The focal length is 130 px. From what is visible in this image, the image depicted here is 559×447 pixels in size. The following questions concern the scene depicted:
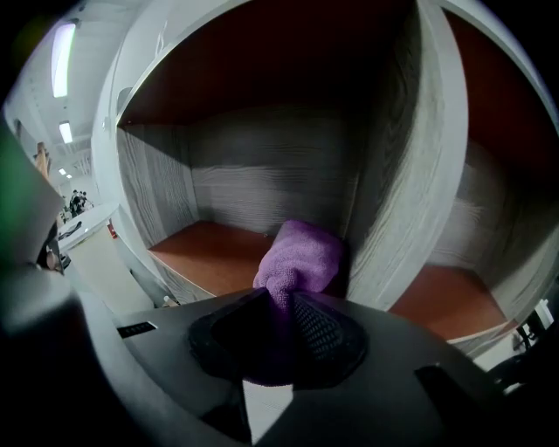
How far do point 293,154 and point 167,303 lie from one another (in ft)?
2.90

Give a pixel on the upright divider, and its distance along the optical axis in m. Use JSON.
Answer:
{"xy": [397, 201], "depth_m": 0.054}

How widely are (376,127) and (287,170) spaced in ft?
0.39

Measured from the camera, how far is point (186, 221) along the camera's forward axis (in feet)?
0.80

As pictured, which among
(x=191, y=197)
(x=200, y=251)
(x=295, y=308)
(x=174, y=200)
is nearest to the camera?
(x=295, y=308)

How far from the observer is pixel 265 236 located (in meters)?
0.23

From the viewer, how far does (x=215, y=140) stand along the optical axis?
7.33 inches

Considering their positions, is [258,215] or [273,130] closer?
[273,130]

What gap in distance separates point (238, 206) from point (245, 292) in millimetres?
162

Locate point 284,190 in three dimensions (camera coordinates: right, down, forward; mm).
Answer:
(5, -48, 189)

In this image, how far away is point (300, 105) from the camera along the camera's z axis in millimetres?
132

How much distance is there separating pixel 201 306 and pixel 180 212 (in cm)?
23.5

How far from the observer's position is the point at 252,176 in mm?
195

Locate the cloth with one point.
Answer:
(302, 257)

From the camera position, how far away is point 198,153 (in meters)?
0.21

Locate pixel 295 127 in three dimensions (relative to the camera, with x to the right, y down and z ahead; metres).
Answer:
(0.019, -0.123, 0.147)

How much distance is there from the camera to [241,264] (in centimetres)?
16.3

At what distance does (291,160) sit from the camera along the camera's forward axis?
16.7cm

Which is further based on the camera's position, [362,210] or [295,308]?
[362,210]
